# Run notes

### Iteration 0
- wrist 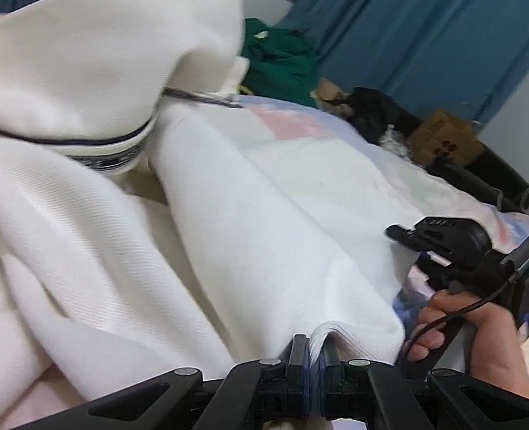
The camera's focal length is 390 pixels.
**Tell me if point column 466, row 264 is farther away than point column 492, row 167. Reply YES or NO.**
NO

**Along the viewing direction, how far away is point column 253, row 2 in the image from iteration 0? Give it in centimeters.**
164


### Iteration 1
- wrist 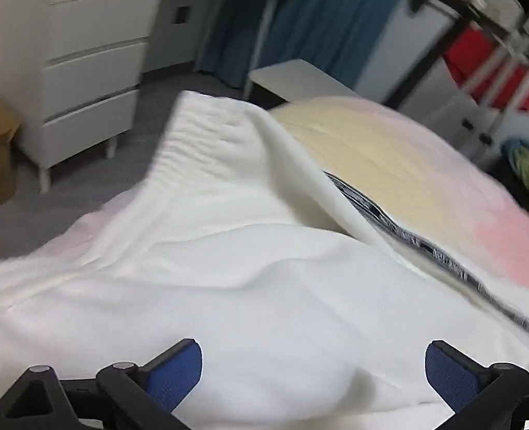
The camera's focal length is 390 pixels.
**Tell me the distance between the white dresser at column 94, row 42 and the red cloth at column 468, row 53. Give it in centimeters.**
127

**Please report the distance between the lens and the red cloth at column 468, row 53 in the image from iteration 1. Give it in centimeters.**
125


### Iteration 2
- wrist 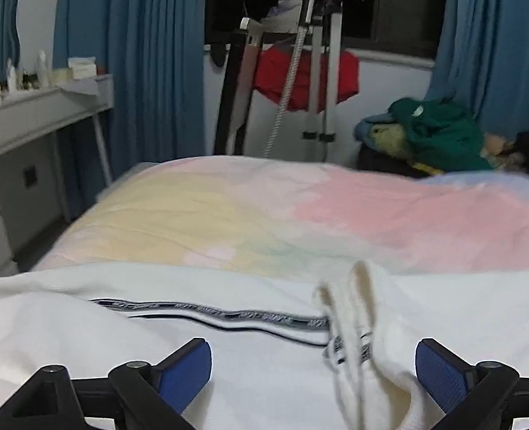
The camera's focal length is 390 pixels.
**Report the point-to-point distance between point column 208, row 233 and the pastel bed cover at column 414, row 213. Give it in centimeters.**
31

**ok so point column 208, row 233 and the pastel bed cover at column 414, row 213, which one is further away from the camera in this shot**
pastel bed cover at column 414, row 213


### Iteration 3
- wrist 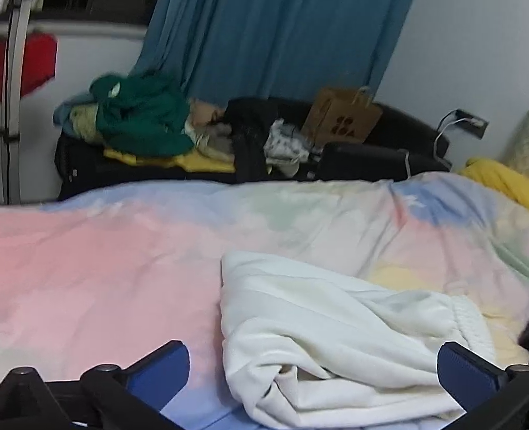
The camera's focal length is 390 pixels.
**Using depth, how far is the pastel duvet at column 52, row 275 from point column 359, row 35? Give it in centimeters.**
196

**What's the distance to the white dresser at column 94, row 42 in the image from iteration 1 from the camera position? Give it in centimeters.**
95

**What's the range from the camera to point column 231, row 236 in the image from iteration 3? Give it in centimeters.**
69

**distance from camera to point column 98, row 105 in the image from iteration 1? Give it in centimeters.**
110

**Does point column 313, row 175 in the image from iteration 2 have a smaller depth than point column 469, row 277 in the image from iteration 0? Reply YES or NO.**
NO

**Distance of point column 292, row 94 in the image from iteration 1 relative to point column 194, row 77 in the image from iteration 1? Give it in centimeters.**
101

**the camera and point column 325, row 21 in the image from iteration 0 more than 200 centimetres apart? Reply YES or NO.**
NO

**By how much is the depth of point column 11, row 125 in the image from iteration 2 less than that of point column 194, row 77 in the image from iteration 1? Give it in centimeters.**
86

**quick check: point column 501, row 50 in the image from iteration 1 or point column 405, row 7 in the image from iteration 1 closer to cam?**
point column 501, row 50 in the image from iteration 1

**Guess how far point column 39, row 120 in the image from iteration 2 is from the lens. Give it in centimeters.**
134

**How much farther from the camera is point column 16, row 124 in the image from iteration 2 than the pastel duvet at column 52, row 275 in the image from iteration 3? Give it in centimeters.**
69

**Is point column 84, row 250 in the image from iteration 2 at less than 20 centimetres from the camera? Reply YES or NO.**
NO

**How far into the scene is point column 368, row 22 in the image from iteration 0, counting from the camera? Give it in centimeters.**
166

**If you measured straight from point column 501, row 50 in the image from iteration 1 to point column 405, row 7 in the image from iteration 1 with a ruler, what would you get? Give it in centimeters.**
70

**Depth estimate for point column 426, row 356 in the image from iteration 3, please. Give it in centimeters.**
42

